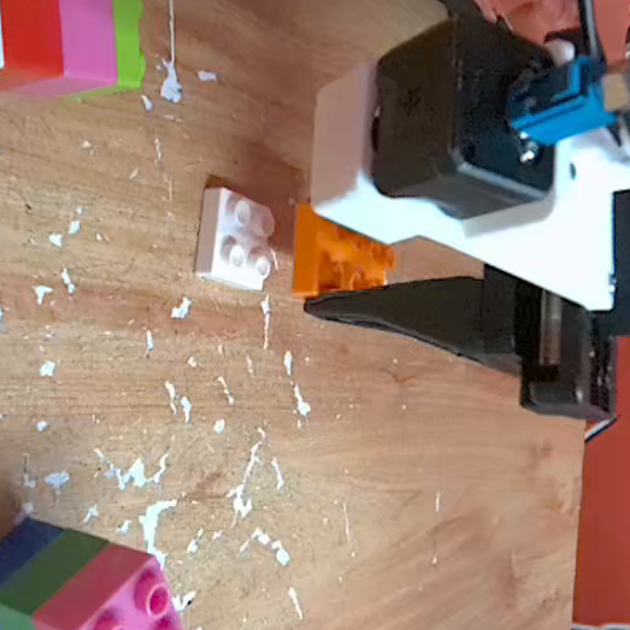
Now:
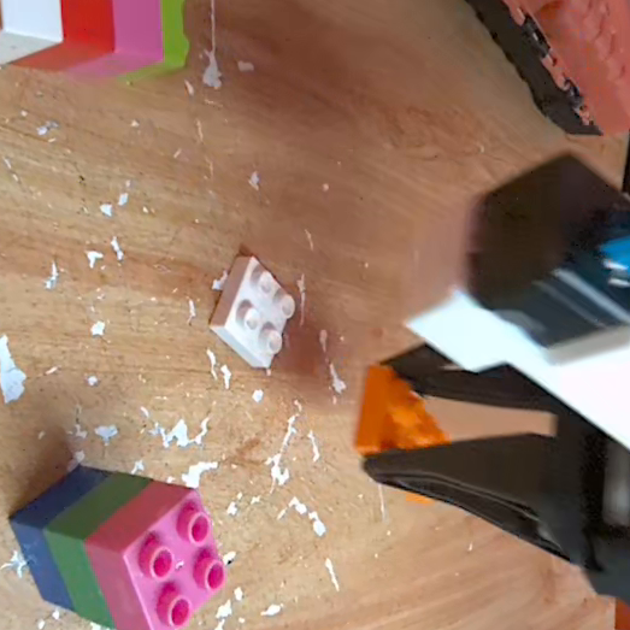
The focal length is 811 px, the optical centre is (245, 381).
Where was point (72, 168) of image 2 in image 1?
[17, 196]
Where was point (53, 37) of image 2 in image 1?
out of view
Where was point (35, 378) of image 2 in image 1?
out of view
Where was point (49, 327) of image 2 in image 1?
out of view
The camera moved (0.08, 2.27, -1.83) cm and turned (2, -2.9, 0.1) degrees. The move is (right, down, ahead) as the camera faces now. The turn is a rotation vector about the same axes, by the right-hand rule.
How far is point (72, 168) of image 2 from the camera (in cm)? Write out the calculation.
Match in image 1: (17, 196)
Lens distortion: small, but non-square pixels can throw off triangulation
Estimated depth ≈ 27.1 cm
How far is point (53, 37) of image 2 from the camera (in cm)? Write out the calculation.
Match in image 1: out of view, so can't triangulate
Estimated depth ≈ 22.7 cm
